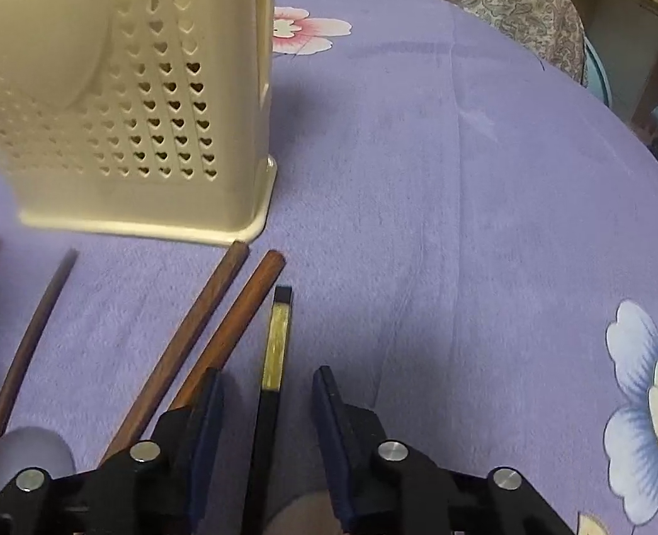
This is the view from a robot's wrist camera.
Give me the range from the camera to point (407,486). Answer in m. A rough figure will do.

~0.07m

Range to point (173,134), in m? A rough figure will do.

~0.11m

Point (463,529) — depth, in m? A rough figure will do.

~0.07m

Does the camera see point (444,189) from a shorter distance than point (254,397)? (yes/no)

no

